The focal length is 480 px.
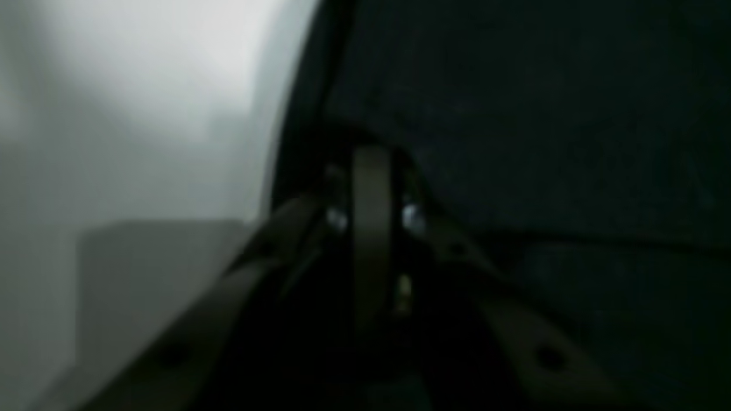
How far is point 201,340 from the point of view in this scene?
0.220 ft

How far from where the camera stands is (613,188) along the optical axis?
0.451 ft

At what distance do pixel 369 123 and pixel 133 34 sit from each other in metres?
0.070

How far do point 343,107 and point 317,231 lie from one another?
4.6cm

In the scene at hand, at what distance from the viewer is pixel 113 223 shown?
0.448ft

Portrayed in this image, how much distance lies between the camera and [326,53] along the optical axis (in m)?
0.128

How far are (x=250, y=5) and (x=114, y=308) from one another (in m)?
0.095

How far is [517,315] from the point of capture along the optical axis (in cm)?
7.1

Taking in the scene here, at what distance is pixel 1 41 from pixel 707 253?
21.2 cm

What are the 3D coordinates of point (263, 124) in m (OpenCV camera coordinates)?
(-0.029, -0.023, 0.132)

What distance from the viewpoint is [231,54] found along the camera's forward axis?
0.131 metres

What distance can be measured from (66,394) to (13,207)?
57 millimetres

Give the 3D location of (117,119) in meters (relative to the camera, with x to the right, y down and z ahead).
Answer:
(-0.070, -0.024, 0.132)

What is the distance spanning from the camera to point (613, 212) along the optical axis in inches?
5.45

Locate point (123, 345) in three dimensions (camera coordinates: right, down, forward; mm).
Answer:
(-71, 41, 140)

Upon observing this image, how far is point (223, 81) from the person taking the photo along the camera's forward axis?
131 mm

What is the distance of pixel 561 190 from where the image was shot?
0.137 metres
